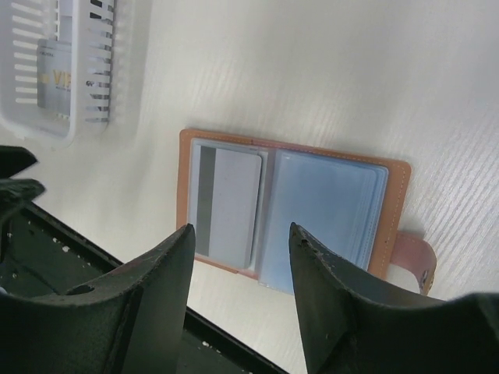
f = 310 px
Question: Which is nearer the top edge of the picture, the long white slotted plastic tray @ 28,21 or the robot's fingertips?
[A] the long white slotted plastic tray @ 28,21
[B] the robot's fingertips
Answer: [A]

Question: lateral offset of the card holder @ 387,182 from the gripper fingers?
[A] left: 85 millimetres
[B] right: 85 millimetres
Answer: [B]

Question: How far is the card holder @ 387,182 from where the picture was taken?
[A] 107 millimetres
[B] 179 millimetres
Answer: [B]

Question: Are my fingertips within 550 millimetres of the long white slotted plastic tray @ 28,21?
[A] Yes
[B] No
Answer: [A]

